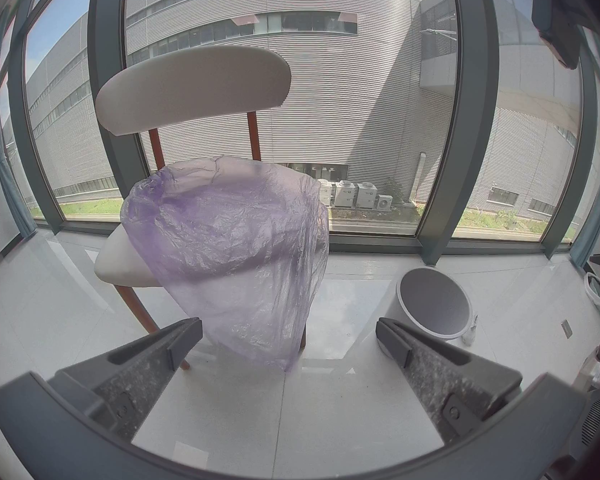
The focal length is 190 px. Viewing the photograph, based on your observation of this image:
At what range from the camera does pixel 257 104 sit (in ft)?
1.278

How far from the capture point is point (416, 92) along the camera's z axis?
1.734ft

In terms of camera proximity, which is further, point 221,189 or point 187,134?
point 187,134

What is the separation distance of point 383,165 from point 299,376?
82.7 cm

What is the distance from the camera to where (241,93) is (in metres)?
0.356

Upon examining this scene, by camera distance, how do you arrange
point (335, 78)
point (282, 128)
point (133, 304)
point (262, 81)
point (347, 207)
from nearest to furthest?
point (133, 304), point (262, 81), point (335, 78), point (282, 128), point (347, 207)

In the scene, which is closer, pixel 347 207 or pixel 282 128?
pixel 282 128

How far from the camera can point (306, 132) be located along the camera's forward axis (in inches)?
26.62

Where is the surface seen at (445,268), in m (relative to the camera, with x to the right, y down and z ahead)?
(0.739, 0.150, 0.818)

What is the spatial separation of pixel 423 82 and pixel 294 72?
1.629 ft

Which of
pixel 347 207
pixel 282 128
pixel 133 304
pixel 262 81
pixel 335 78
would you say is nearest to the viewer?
pixel 133 304

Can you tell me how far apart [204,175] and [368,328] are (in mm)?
667

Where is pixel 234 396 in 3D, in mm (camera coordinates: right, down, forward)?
(-172, 439, 411)

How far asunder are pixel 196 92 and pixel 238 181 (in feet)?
0.847

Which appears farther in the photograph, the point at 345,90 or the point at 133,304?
the point at 345,90

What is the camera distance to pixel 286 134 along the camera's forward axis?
0.682 m

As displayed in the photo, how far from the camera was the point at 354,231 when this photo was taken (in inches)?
36.98

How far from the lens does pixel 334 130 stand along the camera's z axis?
2.175ft

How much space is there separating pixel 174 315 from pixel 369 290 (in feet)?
2.491

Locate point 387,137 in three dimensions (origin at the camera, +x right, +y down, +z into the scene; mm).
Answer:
(358, -402, 656)

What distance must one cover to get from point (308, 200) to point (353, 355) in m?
0.496

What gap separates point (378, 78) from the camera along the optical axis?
0.519 metres

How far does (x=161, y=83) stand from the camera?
267 millimetres
